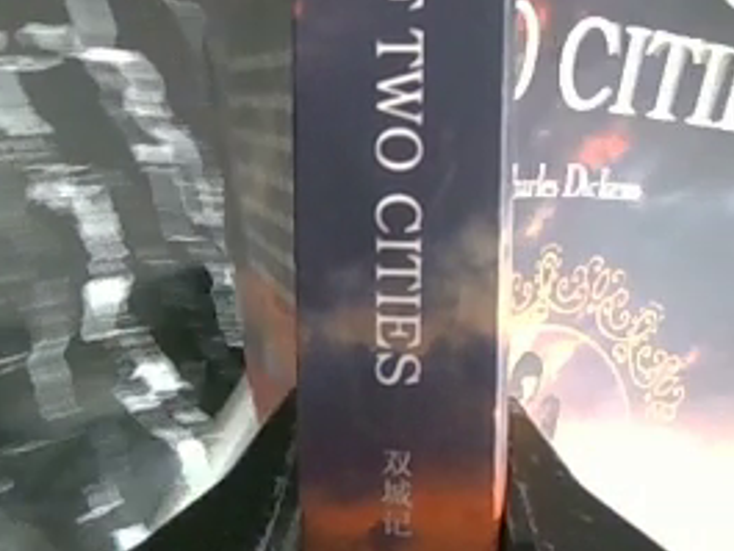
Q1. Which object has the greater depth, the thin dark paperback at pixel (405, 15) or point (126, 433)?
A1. point (126, 433)

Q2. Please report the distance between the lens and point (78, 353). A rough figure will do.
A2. 35 centimeters

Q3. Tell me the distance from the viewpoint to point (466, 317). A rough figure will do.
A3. 10 centimeters

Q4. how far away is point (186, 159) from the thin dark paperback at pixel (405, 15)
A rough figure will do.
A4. 32 centimeters

